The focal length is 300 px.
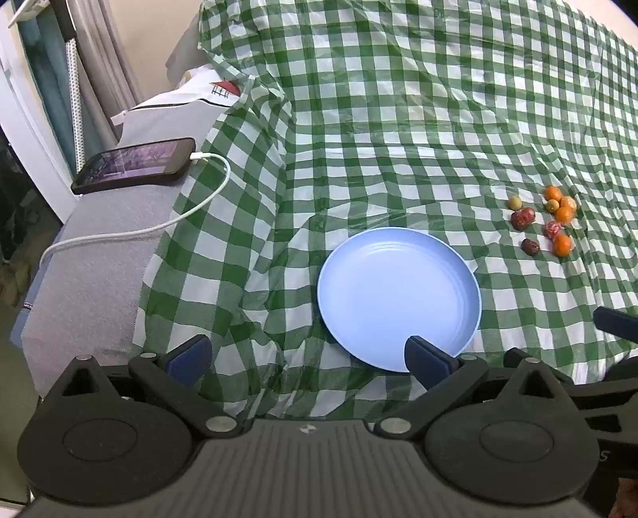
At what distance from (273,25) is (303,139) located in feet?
0.888

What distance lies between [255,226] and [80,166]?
1.690ft

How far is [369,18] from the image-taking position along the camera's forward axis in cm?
45.1

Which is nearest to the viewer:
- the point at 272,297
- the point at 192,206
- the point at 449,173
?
the point at 192,206

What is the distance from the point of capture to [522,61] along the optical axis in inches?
17.37

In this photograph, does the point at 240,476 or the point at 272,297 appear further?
the point at 272,297

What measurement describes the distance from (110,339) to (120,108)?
82.4cm

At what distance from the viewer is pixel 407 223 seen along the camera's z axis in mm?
422

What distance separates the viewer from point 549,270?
352mm

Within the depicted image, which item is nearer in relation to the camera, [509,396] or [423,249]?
[509,396]

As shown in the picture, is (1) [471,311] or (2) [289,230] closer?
(1) [471,311]

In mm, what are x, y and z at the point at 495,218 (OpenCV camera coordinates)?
(309, -79, 421)

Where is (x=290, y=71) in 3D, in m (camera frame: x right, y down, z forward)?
(-0.042, -0.410, 0.530)

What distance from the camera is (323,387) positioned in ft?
0.943

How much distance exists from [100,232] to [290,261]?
0.779 feet

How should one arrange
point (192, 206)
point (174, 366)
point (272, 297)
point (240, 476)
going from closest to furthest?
point (240, 476)
point (174, 366)
point (192, 206)
point (272, 297)

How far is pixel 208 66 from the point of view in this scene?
1.612 ft

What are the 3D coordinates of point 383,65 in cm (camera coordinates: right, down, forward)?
(15.7, -42.6, 51.1)

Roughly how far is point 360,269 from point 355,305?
50 millimetres

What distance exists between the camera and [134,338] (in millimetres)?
191

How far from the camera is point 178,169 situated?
282mm

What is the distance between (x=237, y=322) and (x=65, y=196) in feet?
2.886

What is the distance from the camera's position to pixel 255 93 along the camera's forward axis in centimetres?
42.7
